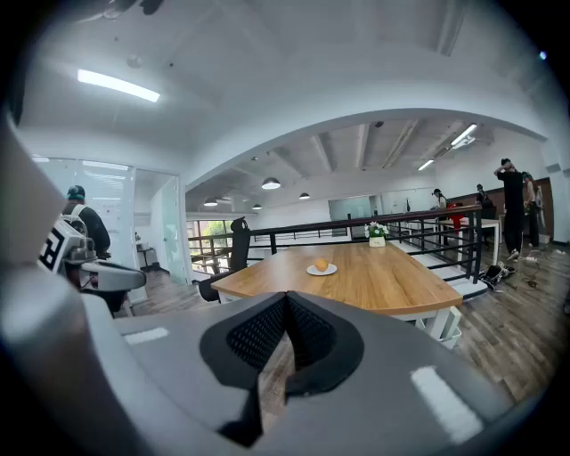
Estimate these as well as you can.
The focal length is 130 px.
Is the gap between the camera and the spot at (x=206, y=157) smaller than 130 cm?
Nope
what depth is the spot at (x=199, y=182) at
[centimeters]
About 245.6 cm
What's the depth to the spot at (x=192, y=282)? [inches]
About 94.8 in
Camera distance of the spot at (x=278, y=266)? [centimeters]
About 80.0 cm
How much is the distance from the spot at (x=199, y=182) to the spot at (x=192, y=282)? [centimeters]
About 215.0 cm
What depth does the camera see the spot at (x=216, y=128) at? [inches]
About 80.8 in
